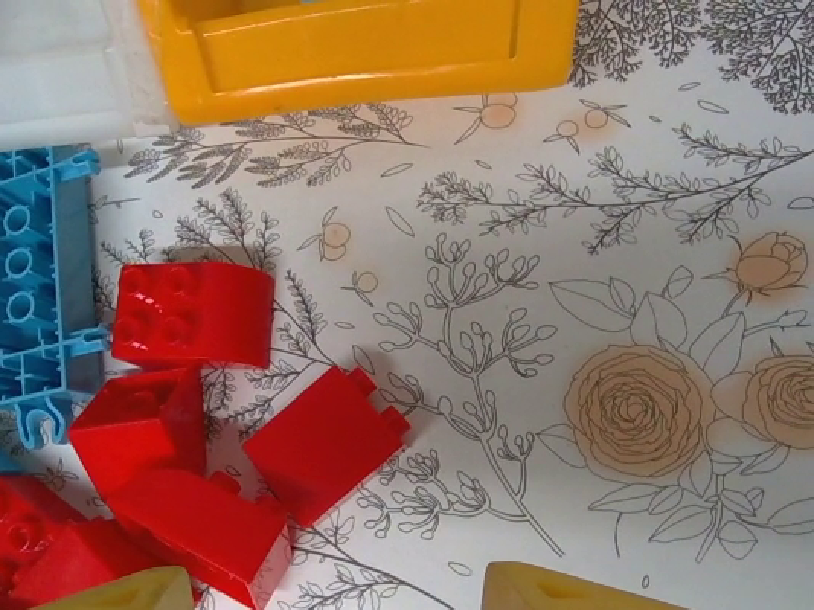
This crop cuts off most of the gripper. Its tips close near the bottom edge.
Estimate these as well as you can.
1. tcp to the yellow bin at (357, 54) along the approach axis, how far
about 12.4 centimetres
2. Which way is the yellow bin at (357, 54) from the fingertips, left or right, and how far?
0.8 centimetres right
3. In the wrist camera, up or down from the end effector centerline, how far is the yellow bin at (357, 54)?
8.1 centimetres up
